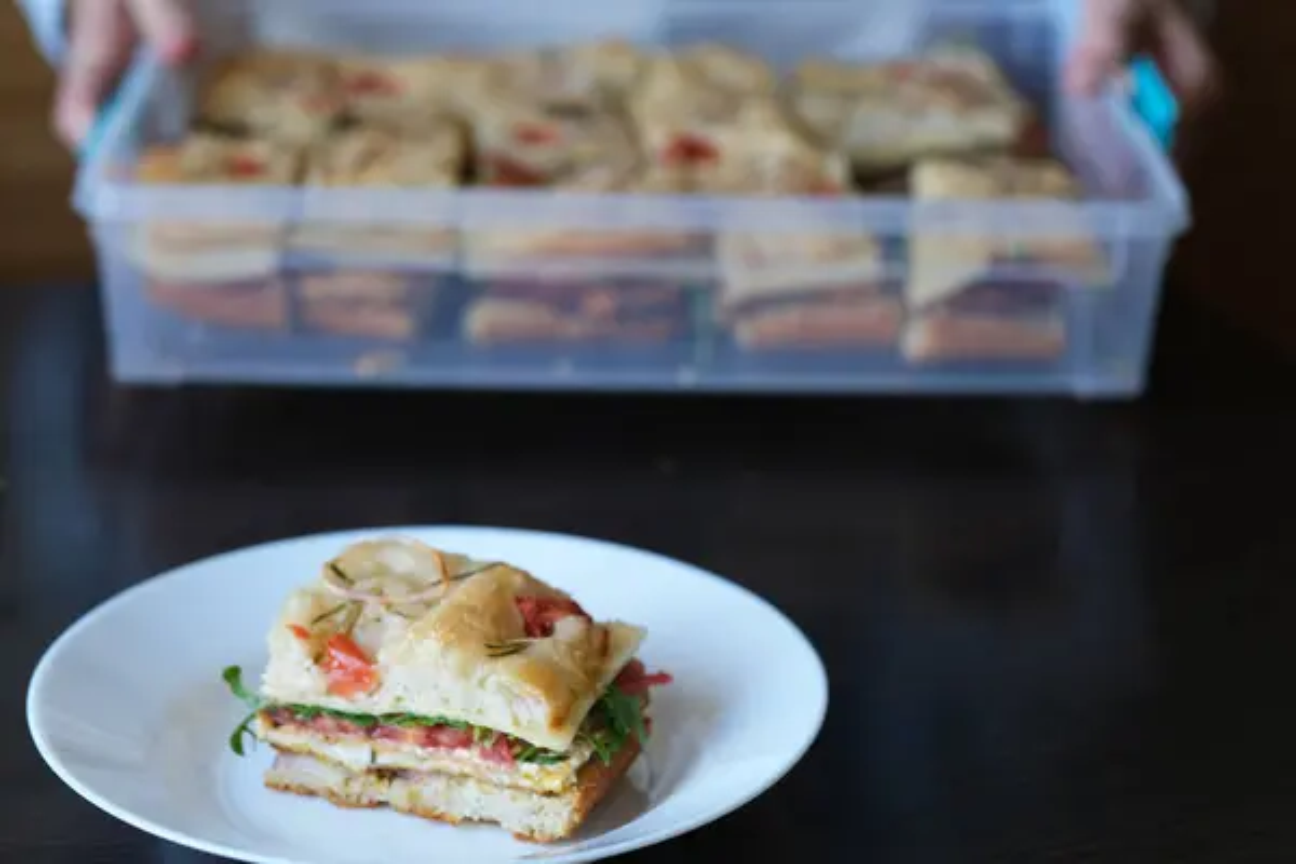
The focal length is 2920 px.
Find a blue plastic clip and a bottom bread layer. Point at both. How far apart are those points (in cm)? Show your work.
Blue plastic clip: at (1154, 100), depth: about 130.9 cm
Bottom bread layer: at (452, 793), depth: about 83.4 cm
Offset across the image: about 37.8 cm
Depth offset = 130.9 - 83.4 = 47.5 cm
Straight-line distance = sqrt(offset across the image^2 + depth offset^2) = sqrt(37.8^2 + 47.5^2) = 60.7 cm
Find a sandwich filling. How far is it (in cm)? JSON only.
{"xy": [448, 649], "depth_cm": 81.5}
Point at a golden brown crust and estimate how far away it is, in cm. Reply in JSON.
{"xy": [456, 651], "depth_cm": 81.4}
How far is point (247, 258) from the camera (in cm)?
111.9
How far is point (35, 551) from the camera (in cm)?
99.8
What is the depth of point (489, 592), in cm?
83.7
